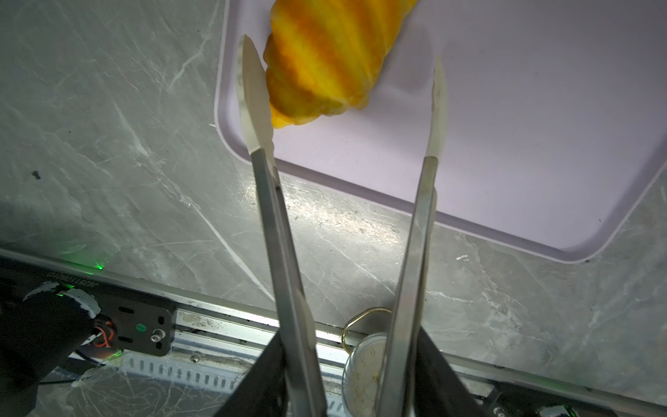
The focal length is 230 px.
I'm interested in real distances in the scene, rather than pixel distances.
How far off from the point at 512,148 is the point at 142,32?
1.026 feet

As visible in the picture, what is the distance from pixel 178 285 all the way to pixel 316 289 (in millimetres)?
150

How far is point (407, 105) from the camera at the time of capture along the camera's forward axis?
19.6 cm

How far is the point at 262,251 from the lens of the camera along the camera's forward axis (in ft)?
0.792

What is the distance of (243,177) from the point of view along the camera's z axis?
0.706ft

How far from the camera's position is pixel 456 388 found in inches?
2.48

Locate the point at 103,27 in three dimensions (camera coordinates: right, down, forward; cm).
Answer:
(-18.4, -12.1, 17.5)

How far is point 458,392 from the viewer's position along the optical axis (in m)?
0.062

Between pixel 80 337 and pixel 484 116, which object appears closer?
pixel 484 116

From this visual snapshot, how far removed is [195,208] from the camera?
22.4 centimetres

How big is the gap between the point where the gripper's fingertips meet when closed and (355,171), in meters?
0.141

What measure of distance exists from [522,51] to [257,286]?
315 mm

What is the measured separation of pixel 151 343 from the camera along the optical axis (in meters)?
0.261

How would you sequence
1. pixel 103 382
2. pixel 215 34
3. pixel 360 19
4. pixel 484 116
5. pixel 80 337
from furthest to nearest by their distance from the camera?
1. pixel 103 382
2. pixel 80 337
3. pixel 484 116
4. pixel 215 34
5. pixel 360 19

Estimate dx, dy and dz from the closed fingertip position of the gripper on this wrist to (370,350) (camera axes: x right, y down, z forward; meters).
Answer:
(0.022, 0.089, 0.141)

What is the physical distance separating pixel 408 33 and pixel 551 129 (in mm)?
148

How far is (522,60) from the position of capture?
18.6 cm

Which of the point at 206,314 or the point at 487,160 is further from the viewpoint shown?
the point at 206,314

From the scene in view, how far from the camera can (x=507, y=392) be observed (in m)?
0.315

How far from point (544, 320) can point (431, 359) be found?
31.0cm

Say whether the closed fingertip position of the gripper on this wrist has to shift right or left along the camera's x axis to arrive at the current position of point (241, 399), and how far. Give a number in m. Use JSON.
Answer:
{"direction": "left", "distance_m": 0.026}

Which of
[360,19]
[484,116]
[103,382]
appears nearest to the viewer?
[360,19]

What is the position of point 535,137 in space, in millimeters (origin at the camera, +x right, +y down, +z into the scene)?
(164, -53, 207)

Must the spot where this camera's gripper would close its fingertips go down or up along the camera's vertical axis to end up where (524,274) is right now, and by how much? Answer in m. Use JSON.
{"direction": "down", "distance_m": 0.026}

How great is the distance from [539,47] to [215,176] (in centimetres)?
28.7

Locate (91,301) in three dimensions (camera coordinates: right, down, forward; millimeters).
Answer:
(-261, 95, 237)

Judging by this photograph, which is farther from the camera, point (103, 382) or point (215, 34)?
point (103, 382)
